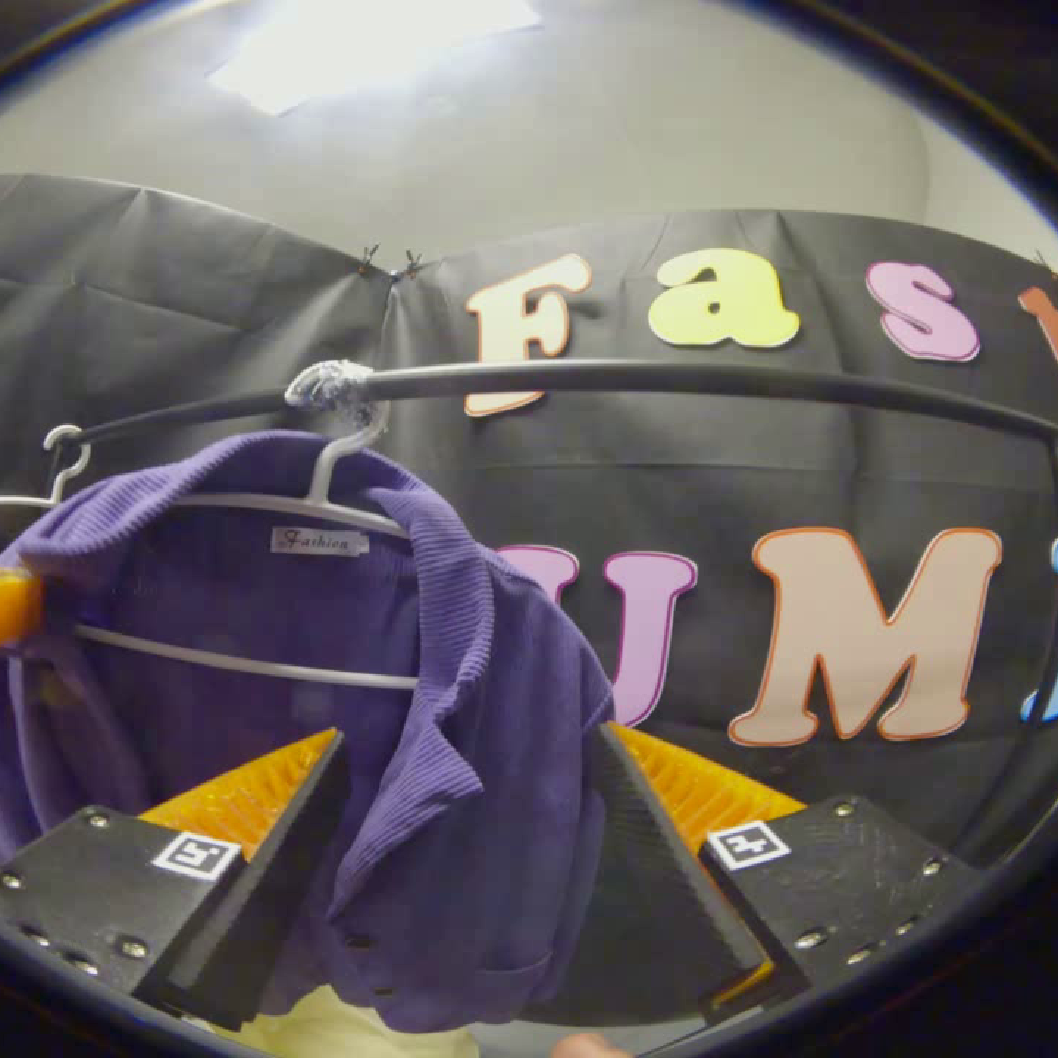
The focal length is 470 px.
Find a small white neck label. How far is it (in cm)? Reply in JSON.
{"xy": [296, 541], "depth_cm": 23.5}
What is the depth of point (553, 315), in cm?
72.1
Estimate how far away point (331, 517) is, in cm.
23.6
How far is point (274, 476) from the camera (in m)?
0.23
